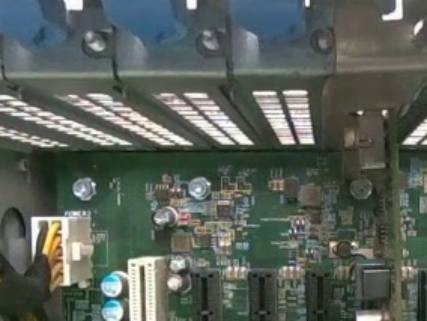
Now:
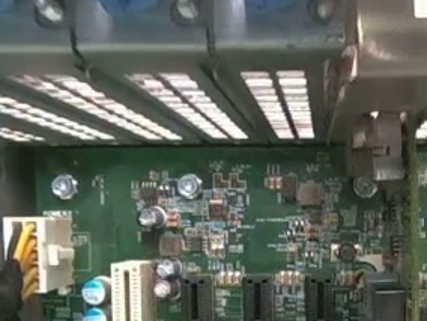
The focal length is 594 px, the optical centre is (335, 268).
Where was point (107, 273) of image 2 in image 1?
[124, 268]
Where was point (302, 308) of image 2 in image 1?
[303, 300]
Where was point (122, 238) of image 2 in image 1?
[137, 236]
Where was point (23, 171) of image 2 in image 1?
[45, 174]
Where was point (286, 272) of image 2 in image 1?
[288, 267]
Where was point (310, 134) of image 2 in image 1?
[310, 141]
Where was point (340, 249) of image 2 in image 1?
[338, 246]
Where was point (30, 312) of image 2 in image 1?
[54, 304]
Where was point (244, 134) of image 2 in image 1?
[250, 141]
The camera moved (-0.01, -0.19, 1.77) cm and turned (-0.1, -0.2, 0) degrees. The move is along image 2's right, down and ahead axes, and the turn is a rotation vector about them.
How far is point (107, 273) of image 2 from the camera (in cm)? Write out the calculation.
Match in image 1: (124, 268)
Lens distortion: small
Corrected for the turn = (124, 268) rotated by (0.1, 0.2, 0) degrees = (126, 267)
Parallax in x = 126 - 107 = 19 px
Pixels from centre = 126 - 335 = -209 px
Depth = (focal length * move right - pixels from centre * move ahead) / parallax = (594 * (-0.01) - (-209) * 1.77) / 19 = (-5.94 - (-369.93)) / 19 = 363.99 / 19 = 19.2 cm
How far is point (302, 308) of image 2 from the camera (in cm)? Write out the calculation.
Match in image 1: (303, 300)
Lens distortion: small
Corrected for the turn = (303, 300) rotated by (0.1, 0.2, 0) degrees = (305, 299)
Parallax in y = 299 - 308 = -9 px, too small to triangulate
Depth by eye: about 20.2 cm
